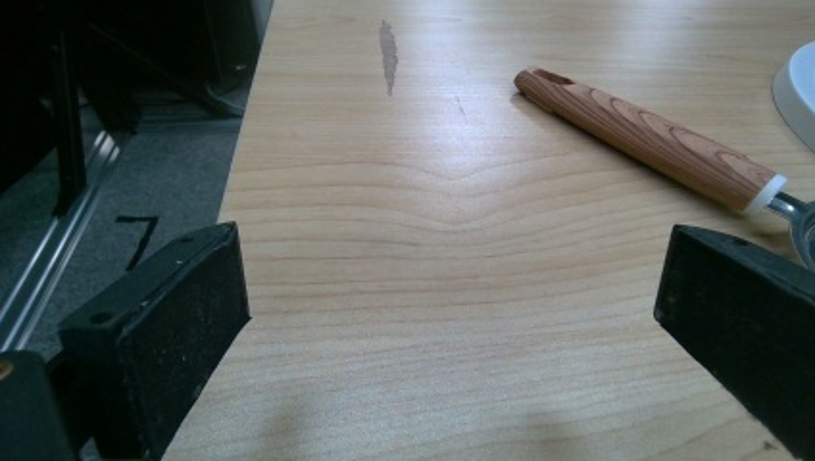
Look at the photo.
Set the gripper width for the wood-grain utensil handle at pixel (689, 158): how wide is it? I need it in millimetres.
20 mm
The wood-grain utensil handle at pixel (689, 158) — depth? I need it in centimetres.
16.6 cm
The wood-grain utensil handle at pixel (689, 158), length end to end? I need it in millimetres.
120 mm
